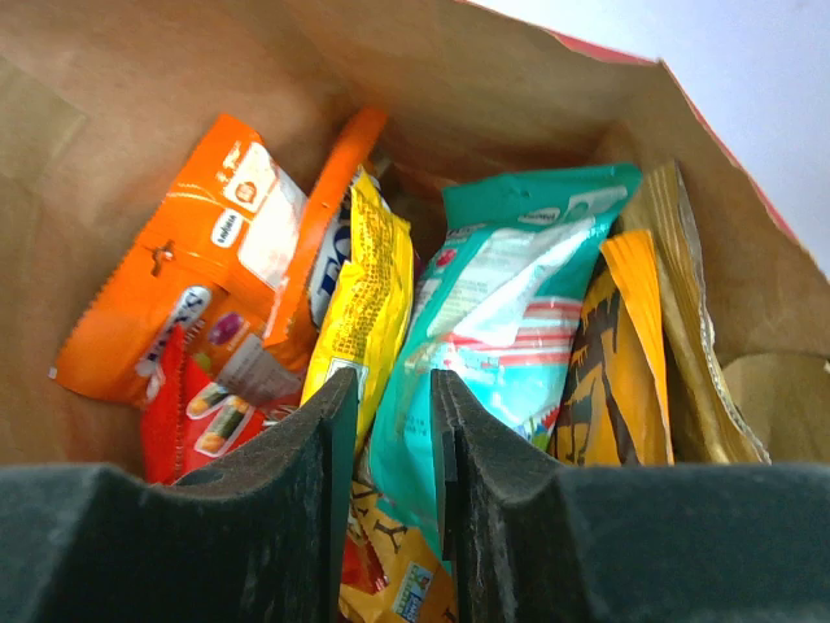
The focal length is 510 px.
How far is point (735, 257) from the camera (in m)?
0.130
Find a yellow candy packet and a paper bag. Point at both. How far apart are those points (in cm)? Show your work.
Yellow candy packet: pixel (367, 317), depth ≈ 20.2 cm
Paper bag: pixel (113, 85), depth ≈ 17.8 cm
Offset in the image plane ≈ 12.0 cm
Depth offset = 20.2 − 17.8 = 2.4 cm
Distance = √(offset in the image plane² + depth offset²) = √(12.0² + 2.4²) = 12.2 cm
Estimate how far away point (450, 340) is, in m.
0.178
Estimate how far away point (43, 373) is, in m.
0.170
